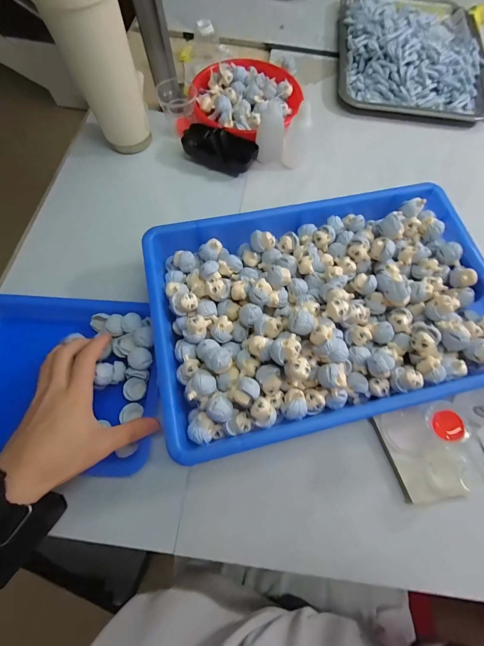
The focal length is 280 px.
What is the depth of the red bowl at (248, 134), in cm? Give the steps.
Edges: (189, 95), (304, 96)
Real span ≈ 18.7 cm
Apparent span = √((304 − 189)² + (96 − 95)²) = 115 px
Distance = focal length × real span / apparent span = 280 × 18.7 / 115 = 45.5 cm
